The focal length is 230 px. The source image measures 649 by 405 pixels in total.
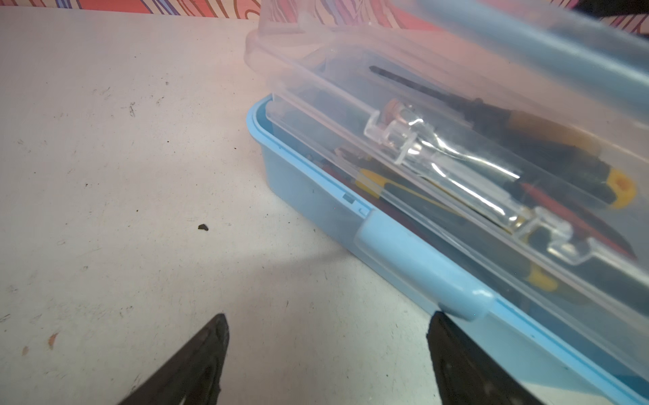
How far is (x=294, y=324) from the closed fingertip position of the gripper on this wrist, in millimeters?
76

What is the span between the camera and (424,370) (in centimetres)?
15.6

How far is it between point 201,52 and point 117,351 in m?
0.325

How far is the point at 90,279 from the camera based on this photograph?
0.513 ft

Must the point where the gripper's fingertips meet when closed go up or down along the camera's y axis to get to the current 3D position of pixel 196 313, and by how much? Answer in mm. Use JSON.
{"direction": "down", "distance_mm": 22}

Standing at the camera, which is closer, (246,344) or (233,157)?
(246,344)

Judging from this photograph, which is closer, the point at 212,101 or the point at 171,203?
the point at 171,203

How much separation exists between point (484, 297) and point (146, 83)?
361 mm

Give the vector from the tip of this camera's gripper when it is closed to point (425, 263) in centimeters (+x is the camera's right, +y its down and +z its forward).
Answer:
(4.0, -2.7, -0.4)

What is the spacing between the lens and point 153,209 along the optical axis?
18.7cm

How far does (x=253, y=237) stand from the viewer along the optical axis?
0.187m

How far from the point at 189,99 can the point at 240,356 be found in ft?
0.828

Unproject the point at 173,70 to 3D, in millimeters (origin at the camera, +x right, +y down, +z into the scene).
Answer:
(-191, -150, 282)

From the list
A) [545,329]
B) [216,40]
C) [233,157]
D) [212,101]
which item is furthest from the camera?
[216,40]

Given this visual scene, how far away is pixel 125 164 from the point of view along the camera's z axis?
206 mm

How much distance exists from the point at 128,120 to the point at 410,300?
12.32 inches

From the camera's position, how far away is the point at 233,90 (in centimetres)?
27.8

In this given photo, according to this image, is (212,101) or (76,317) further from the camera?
(212,101)

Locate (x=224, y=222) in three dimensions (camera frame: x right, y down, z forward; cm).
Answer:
(-8.5, 1.9, 18.9)

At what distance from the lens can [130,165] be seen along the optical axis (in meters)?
0.206

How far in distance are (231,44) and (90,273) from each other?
0.313m

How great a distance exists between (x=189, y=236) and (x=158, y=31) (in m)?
0.317

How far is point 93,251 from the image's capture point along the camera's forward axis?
0.543 feet

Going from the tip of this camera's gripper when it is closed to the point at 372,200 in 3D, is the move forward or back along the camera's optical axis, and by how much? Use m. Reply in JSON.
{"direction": "forward", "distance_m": 0.031}

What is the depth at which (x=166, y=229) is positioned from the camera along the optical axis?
7.11 inches

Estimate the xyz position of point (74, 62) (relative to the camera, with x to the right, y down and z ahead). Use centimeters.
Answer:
(-29.7, -15.0, 26.7)

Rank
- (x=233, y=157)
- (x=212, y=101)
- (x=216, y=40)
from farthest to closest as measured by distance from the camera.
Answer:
(x=216, y=40) > (x=212, y=101) > (x=233, y=157)
